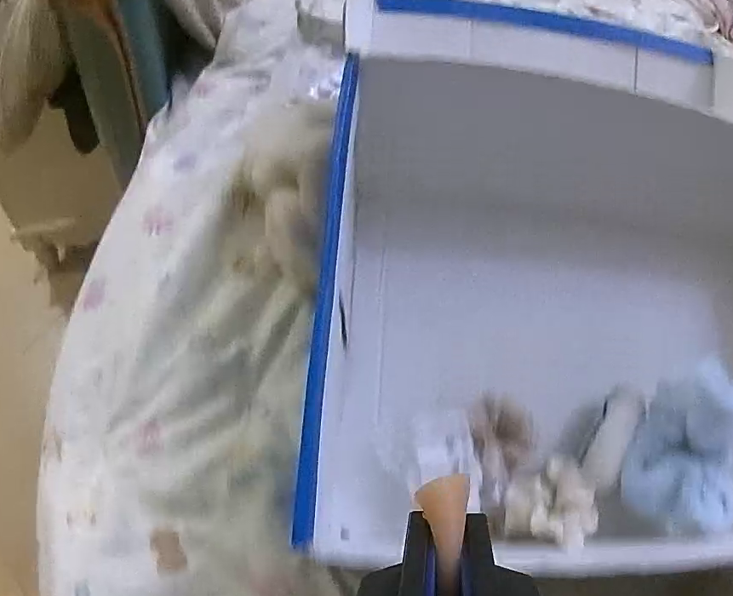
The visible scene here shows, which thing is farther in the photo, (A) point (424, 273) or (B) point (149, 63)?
(B) point (149, 63)

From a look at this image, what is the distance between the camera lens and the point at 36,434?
2.657 feet

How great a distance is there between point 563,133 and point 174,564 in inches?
12.56

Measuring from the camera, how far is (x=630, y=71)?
43.0cm

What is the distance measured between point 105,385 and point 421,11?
0.40 meters

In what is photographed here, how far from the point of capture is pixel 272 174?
13.52 inches

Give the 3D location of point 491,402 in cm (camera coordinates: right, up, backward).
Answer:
(6.9, -5.8, -28.2)

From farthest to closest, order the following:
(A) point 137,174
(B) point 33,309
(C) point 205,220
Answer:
1. (B) point 33,309
2. (A) point 137,174
3. (C) point 205,220

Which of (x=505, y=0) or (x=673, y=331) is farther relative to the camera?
(x=505, y=0)

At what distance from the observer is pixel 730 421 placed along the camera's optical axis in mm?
207

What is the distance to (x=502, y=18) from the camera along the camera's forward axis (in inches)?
16.94

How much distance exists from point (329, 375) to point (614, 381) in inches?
7.66

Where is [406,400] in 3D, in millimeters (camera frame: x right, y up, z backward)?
(22, -58, -294)

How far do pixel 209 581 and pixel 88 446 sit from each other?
4.78 inches

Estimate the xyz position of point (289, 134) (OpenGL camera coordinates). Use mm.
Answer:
(-55, 114, -350)

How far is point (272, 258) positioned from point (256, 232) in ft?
0.10

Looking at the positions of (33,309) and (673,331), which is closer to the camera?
(673,331)

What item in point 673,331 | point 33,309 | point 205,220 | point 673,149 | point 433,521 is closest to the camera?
point 433,521

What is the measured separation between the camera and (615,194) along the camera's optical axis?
315mm

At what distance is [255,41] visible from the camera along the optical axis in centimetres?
51.3

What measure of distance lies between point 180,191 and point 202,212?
3.4 cm

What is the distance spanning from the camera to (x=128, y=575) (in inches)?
9.18

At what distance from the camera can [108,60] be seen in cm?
44.6
